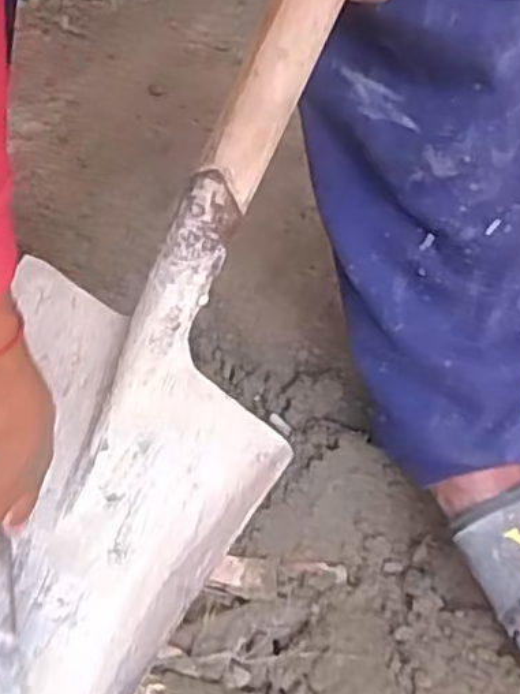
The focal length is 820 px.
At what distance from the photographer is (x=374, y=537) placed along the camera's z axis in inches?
26.77

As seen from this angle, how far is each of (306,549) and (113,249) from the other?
362 mm

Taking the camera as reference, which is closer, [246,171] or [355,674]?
[246,171]

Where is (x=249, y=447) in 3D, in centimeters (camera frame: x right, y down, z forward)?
(-0.9, 6.1, 52.3)

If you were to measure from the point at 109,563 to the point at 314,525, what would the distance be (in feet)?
0.613

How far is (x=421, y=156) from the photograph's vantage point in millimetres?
540

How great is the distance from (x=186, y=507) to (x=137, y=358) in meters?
0.107

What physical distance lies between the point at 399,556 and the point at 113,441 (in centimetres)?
25.6

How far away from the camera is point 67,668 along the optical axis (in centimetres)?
55.6

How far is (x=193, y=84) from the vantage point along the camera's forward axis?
0.964 m

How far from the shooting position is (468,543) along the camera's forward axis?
2.017 ft

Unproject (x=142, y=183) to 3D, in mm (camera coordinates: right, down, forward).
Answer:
(-130, -181, 879)

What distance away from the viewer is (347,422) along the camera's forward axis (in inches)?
29.21

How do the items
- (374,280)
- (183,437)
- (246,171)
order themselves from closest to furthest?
(246,171) → (183,437) → (374,280)

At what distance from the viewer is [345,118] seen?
55.8cm

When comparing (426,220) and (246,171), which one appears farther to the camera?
(426,220)

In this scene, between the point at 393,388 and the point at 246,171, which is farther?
the point at 393,388

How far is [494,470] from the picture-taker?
0.627m

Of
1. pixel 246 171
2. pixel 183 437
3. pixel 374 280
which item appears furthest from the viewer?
pixel 374 280

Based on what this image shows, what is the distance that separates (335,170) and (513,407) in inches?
8.22

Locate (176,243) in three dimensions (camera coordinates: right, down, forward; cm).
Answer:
(-4.9, -6.1, 47.3)

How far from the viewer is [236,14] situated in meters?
1.132

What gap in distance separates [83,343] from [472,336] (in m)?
0.280
